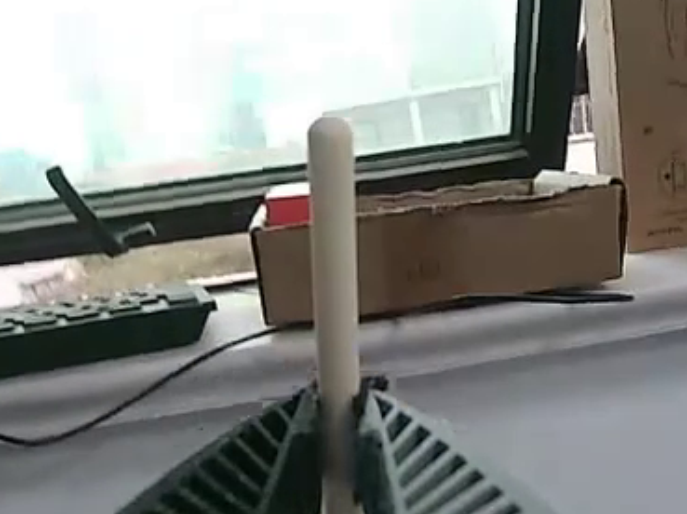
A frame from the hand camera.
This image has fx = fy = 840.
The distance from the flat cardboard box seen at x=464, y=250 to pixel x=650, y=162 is 6.2 in.
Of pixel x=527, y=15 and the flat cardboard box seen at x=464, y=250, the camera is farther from pixel x=527, y=15.
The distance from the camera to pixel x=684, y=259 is 18.9 in.
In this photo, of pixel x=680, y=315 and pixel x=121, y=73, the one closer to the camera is pixel x=680, y=315.
